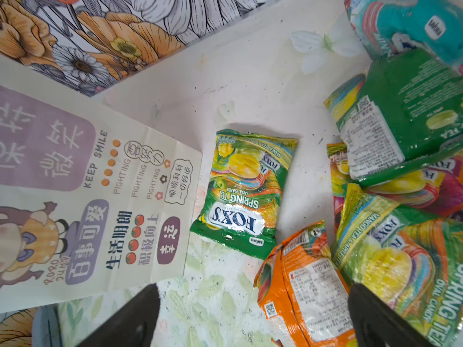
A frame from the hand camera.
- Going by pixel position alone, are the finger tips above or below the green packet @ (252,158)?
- In the picture, the finger tips are below the green packet @ (252,158).
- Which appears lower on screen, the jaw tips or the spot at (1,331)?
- The spot at (1,331) is lower in the image.
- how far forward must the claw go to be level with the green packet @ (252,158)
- That'd be 20.0 cm.
